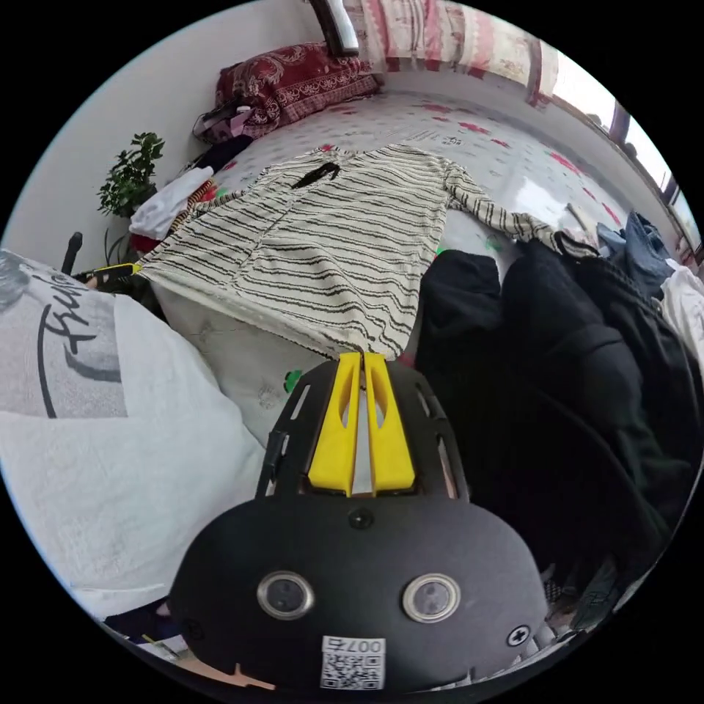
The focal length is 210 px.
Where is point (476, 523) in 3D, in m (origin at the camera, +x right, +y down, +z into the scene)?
(0.033, 0.044, 0.039)

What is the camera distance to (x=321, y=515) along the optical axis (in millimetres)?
45

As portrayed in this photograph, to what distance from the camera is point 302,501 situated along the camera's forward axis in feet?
0.16

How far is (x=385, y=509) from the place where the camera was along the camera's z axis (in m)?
0.05

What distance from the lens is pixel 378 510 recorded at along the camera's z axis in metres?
0.04

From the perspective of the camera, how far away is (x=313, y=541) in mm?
39

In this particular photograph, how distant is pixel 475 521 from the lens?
0.131 ft

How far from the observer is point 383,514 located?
45mm

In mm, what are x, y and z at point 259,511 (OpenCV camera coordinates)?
(-26, 42, 45)

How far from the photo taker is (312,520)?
0.04 m

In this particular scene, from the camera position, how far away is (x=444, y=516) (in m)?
0.04

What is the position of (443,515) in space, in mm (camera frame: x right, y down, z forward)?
(24, 41, 43)
